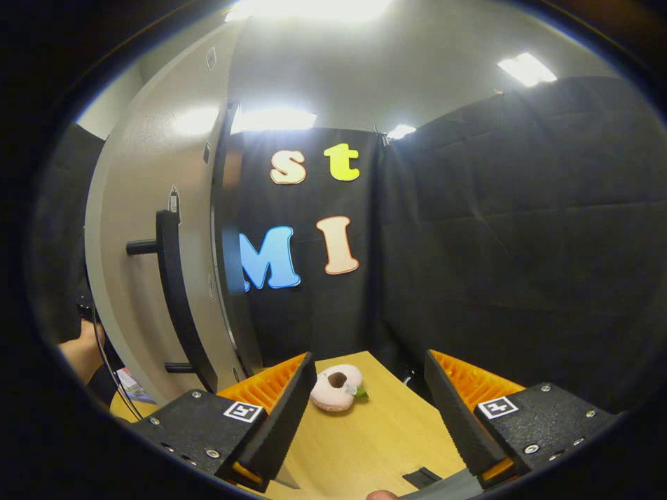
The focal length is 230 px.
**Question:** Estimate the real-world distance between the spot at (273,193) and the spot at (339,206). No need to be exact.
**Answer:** About 13 inches

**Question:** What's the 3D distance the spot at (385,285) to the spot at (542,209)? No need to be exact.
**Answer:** About 31 inches

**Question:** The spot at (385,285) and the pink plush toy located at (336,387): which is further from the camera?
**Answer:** The spot at (385,285)

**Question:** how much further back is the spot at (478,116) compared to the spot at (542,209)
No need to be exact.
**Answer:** About 6 inches

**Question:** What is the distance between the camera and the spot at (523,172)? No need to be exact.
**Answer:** About 18 inches

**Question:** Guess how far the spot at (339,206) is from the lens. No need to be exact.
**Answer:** About 42 inches

